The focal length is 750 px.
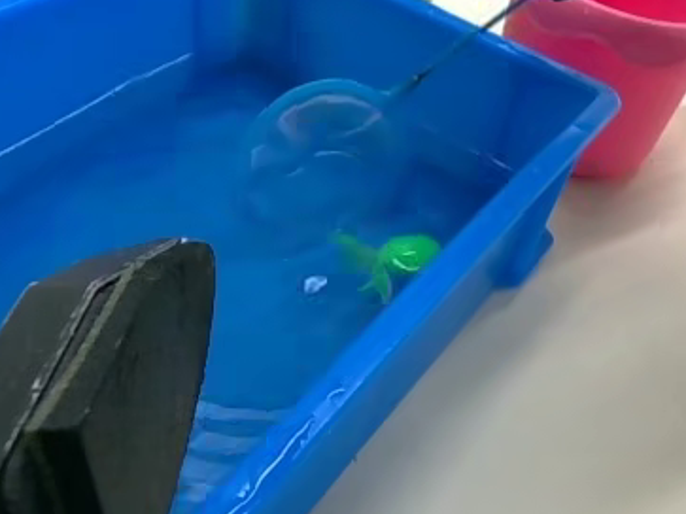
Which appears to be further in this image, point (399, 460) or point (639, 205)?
point (639, 205)

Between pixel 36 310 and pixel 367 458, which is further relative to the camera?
pixel 367 458

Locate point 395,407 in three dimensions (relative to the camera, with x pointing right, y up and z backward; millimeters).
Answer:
(19, -53, -262)

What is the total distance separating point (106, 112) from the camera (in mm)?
329

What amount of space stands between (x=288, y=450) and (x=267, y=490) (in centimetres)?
1.1

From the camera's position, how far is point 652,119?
360 millimetres

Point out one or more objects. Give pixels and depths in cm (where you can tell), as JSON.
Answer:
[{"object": "green fish", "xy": [395, 256], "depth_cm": 29.5}, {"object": "net", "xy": [318, 138]}]

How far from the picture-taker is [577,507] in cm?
24.5

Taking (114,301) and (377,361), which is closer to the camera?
(114,301)

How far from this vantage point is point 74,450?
59mm

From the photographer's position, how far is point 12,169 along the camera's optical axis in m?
0.299

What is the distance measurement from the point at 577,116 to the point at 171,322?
259 mm

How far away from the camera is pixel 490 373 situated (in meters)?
0.280

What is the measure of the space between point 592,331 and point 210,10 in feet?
0.748

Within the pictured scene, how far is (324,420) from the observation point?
0.175m

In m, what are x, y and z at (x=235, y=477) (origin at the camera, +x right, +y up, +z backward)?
(-0.023, -0.047, -0.161)

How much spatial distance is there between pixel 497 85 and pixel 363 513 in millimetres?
186

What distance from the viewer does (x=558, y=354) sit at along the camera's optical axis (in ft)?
0.958
